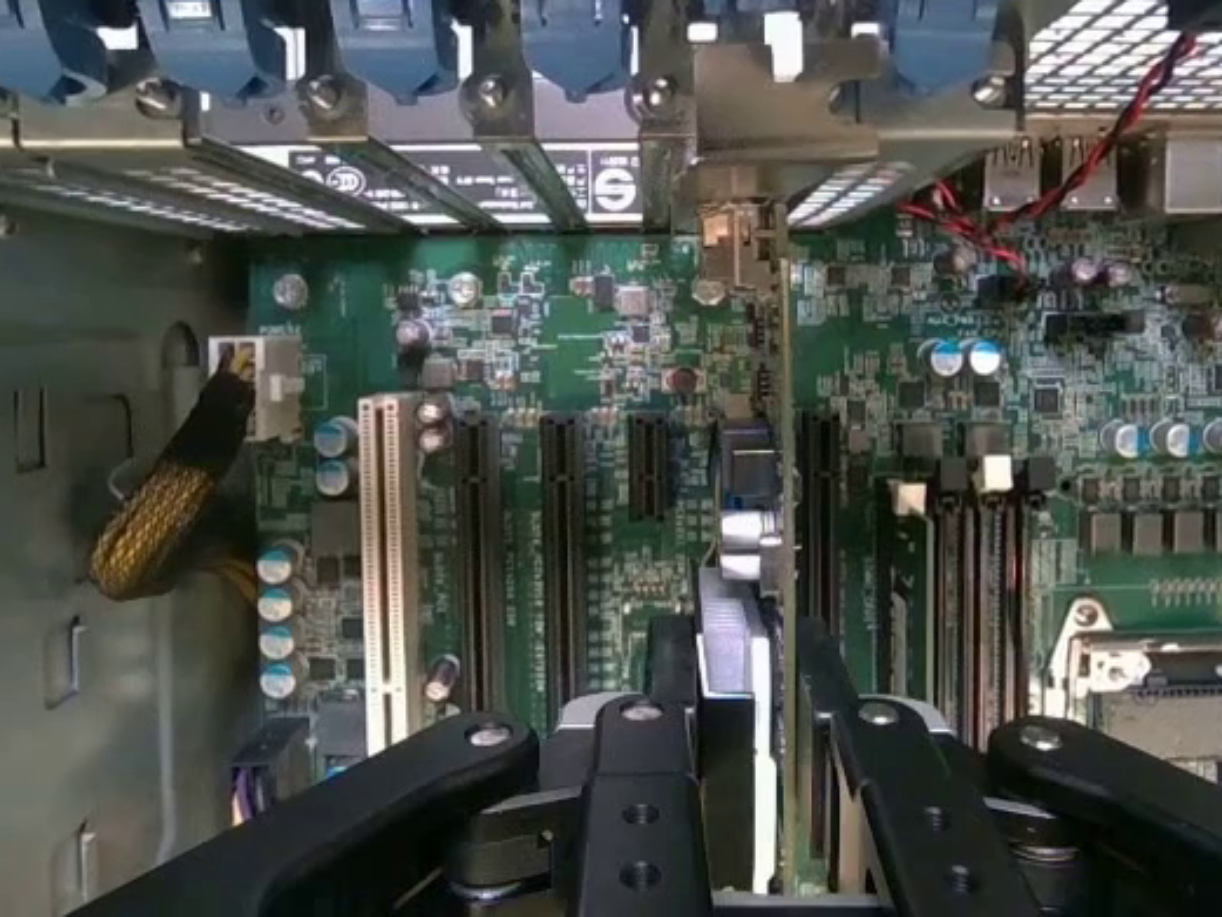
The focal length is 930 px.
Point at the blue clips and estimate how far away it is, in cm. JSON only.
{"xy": [392, 26], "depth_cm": 9.8}
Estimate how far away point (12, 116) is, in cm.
11.1
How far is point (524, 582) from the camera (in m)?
0.225
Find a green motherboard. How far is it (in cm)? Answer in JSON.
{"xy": [557, 331], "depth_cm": 22.4}
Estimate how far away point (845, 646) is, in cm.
22.7
